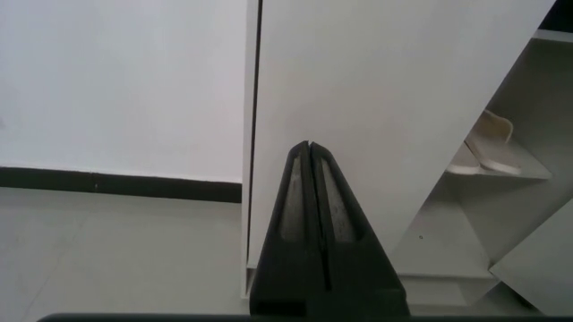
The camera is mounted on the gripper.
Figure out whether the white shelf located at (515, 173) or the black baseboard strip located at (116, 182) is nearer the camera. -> The white shelf.
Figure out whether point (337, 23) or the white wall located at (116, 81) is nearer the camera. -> Point (337, 23).
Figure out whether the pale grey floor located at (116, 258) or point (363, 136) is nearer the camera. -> Point (363, 136).
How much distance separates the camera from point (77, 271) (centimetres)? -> Roughly 68.4 cm.
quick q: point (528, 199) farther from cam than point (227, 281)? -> No.
